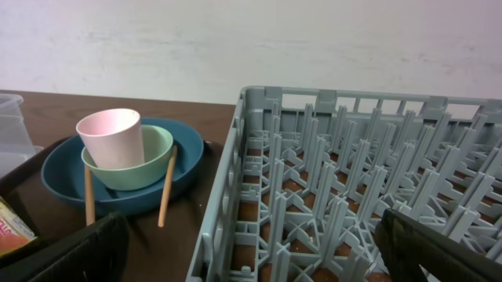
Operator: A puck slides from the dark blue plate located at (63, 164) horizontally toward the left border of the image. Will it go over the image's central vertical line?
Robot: No
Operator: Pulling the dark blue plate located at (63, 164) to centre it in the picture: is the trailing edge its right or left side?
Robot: Left
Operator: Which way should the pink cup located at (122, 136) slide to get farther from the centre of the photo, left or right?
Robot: Left
